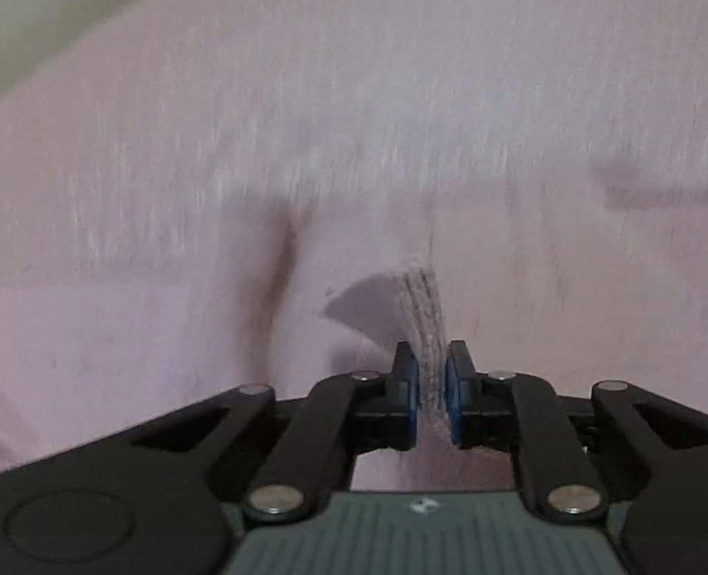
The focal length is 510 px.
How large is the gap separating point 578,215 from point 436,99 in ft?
0.551

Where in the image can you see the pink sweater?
[419, 305]

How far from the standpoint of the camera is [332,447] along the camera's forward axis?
8.0 centimetres

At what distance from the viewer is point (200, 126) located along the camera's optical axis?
0.405 m

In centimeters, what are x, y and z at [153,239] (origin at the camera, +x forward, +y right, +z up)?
(30.8, -12.8, 2.8)

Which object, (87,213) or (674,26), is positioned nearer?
(87,213)

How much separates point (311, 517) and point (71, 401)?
0.222m

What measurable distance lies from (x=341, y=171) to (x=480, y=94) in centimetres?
14.2

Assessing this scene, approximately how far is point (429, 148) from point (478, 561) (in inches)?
12.09

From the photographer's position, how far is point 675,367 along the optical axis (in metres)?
0.189

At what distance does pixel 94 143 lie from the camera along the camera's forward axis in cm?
42.4

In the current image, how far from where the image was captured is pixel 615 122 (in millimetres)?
325

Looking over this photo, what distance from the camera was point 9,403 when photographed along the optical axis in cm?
23.6

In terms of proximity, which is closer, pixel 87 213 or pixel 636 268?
pixel 636 268

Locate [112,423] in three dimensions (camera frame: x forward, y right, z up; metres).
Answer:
(0.220, -0.116, -0.066)

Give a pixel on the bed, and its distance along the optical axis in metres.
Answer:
(419, 46), 0.464 metres

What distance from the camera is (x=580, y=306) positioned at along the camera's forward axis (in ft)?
0.732

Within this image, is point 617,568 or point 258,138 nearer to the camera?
point 617,568

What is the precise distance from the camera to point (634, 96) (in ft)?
1.143
